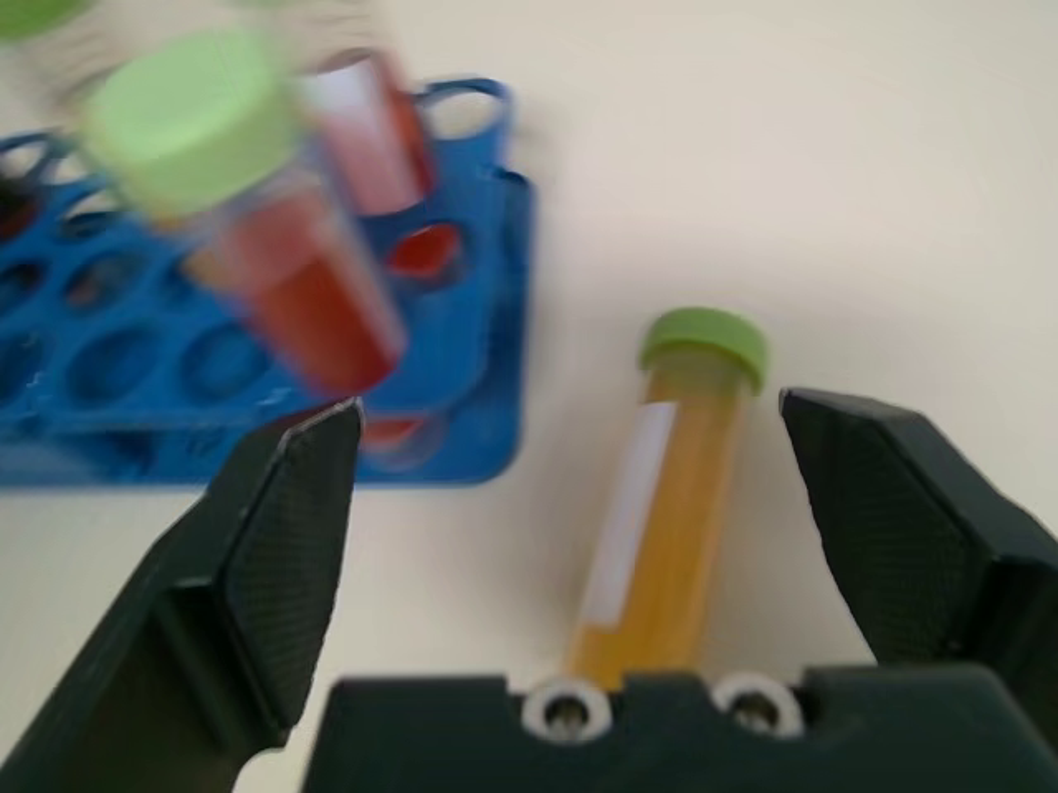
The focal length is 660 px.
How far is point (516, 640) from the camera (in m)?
0.165
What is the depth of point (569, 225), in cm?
23.6
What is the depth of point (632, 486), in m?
0.158
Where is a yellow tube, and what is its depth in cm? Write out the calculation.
Location: (663, 484)
Edge pixels: (614, 493), (720, 518)
Span in pixels = sqrt((720 - 614)^2 + (518 - 493)^2) = 109 px
Physical span ≈ 2.5 cm
Depth = focal length * physical span / span in pixels = 660 * 2.5 / 109 = 15.1 cm
